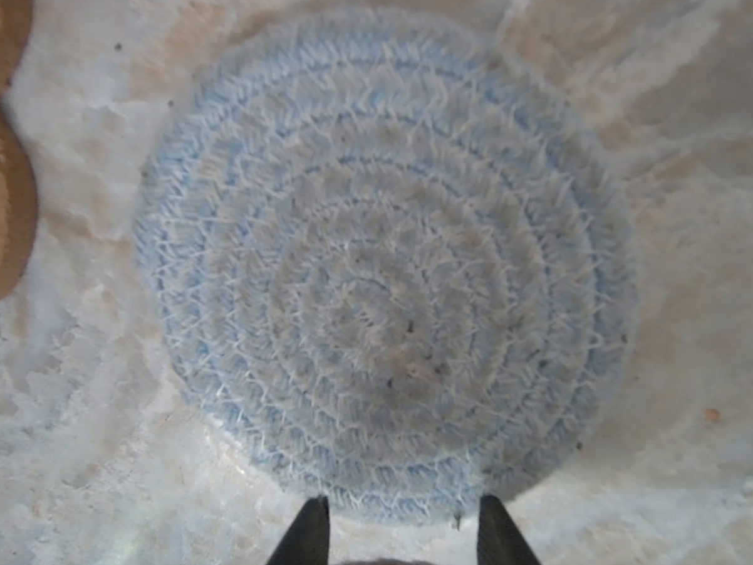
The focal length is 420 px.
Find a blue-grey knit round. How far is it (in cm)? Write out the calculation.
Position in the image: (384, 246)
Endpoints: (204, 76), (574, 448)
Span in the image = √((574 − 204)² + (448 − 76)²) = 525 px
Real span ≈ 11.6 cm
Distance = focal length × real span / span in the image = 420 × 11.6 / 525 = 9.3 cm
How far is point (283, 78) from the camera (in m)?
0.091
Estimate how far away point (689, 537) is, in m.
0.103
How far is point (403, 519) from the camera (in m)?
0.115
